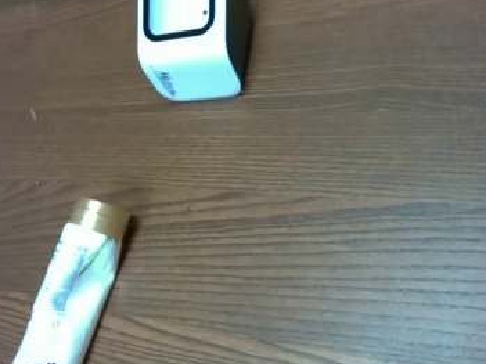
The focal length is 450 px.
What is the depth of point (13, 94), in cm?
54.7
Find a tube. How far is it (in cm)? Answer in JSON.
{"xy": [82, 269], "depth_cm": 37.6}
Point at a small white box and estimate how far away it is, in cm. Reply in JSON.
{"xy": [193, 11], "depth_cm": 38.6}
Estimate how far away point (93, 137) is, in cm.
47.8
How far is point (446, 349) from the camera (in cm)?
30.4
